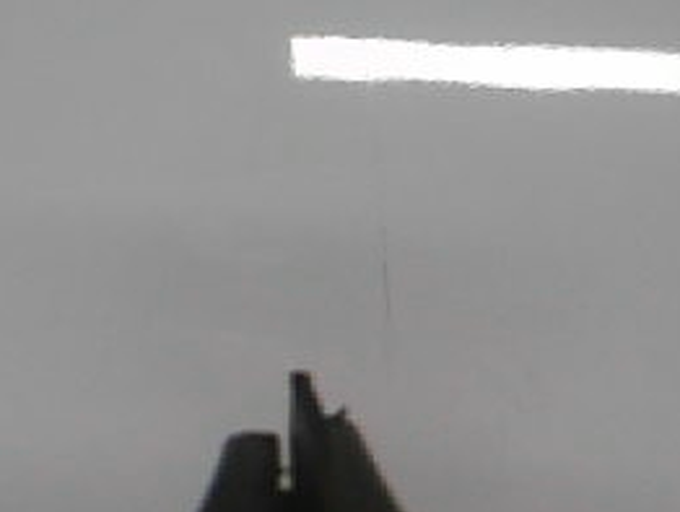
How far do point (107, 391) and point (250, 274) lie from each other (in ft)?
0.15

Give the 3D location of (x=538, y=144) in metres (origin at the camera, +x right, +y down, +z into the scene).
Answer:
(0.048, -0.027, 0.313)

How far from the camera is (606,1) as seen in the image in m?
0.31

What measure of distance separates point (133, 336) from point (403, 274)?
70mm

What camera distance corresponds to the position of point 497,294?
12.46 inches

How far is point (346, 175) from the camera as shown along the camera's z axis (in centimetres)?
31.6

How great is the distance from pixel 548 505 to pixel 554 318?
0.05 meters

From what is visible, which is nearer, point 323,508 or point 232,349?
point 323,508

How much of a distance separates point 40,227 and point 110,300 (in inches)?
1.01

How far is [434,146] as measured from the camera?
31.5cm

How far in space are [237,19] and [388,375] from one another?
9.6 cm

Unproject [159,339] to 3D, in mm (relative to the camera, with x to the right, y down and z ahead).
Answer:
(-45, 21, 321)

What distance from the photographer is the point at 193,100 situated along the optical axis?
0.32m

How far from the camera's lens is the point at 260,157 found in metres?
0.32

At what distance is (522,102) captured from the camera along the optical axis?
12.30 inches

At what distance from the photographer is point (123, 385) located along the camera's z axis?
32.3 cm

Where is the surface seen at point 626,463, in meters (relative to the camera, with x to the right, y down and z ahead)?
(0.070, 0.050, 0.321)

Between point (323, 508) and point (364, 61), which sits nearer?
point (323, 508)

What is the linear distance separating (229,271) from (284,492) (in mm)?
220

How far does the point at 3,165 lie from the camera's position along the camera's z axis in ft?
1.05
